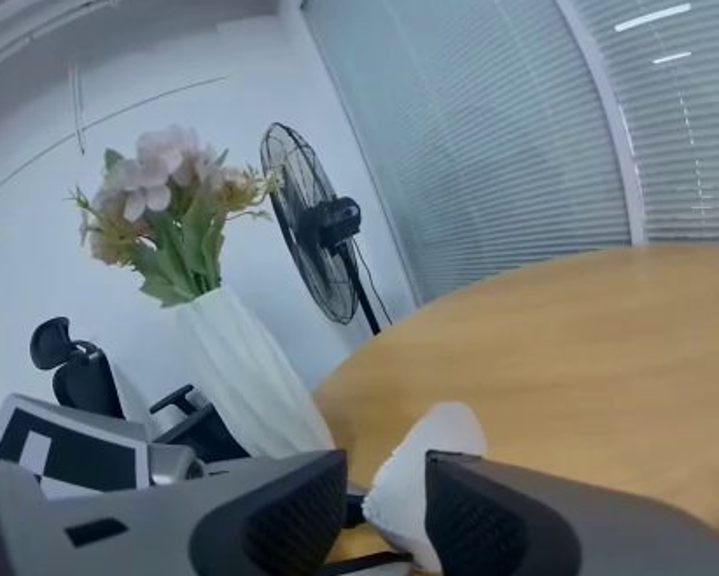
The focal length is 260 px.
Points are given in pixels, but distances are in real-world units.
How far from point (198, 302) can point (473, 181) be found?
0.95m

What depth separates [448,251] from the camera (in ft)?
3.72

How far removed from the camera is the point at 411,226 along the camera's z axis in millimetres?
1289

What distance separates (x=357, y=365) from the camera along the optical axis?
0.47 m

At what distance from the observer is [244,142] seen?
134.8cm

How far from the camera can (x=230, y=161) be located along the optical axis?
4.350ft

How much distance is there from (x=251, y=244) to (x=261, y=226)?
0.11m

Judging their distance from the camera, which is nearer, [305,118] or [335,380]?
[335,380]

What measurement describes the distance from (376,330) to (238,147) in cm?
122.7

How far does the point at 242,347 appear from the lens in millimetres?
174

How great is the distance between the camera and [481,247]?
95.5cm

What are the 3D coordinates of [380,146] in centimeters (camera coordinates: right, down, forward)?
(9.3, -70.0, 123.7)

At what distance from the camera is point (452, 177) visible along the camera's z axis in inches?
37.30

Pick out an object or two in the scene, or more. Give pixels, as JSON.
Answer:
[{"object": "swab tops", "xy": [417, 477]}]

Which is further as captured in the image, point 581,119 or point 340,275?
point 340,275

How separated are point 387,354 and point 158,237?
1.306ft

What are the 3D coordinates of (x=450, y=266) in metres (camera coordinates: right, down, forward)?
(0.412, -0.101, 1.158)

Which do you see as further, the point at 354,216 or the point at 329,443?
the point at 354,216
